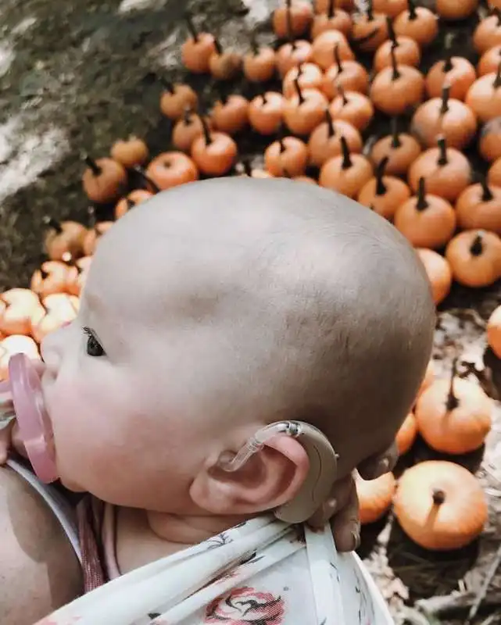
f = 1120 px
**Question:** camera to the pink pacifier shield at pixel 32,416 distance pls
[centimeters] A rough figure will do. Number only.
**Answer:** 40

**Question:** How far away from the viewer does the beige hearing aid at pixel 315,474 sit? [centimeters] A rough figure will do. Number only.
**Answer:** 38

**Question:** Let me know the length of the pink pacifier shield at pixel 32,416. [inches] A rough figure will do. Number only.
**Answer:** 2

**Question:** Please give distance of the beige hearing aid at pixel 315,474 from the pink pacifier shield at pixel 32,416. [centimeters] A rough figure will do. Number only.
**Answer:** 10

